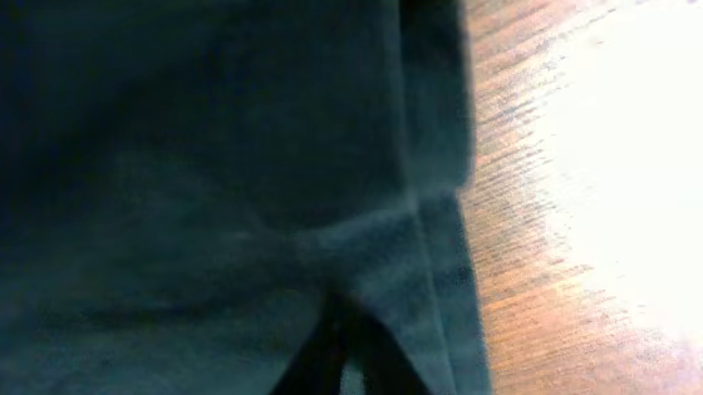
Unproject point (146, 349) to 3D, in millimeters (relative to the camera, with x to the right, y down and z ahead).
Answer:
(-50, 37, 99)

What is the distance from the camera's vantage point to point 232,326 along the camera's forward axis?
9.3cm

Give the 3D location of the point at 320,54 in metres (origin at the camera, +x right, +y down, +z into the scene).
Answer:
(-0.005, -0.022, 0.064)

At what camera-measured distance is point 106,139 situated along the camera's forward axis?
7.1 centimetres

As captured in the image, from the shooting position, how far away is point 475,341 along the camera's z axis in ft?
0.31

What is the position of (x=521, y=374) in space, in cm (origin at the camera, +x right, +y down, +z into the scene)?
(4.2, 4.4, 10.1)

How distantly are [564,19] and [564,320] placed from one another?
65mm

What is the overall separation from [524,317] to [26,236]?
107mm

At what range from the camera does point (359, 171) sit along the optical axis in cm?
7.3

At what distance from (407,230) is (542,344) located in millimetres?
48

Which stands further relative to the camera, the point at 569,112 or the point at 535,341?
the point at 535,341

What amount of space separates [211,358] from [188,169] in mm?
51

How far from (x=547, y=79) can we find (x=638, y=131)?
20 millimetres

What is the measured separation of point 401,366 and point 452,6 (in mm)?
58

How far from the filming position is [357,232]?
0.260ft

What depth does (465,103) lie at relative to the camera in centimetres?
6.8

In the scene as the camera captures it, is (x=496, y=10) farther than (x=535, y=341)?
No

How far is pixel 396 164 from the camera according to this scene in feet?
0.24

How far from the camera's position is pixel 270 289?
8.7cm

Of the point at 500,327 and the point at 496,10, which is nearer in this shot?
the point at 496,10

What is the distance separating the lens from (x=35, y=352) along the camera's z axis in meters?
0.10
